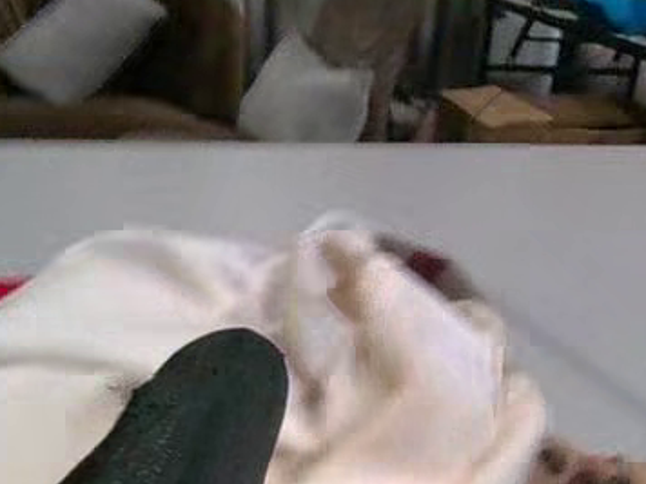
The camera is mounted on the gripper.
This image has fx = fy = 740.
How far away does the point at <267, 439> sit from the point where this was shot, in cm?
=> ~9.7 cm
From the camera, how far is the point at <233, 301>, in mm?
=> ~227 mm
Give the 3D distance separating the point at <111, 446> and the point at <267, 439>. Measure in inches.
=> ~1.2 in
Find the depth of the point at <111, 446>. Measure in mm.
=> ~70 mm
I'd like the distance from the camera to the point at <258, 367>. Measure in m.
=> ~0.094 m
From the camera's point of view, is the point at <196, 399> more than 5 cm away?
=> Yes
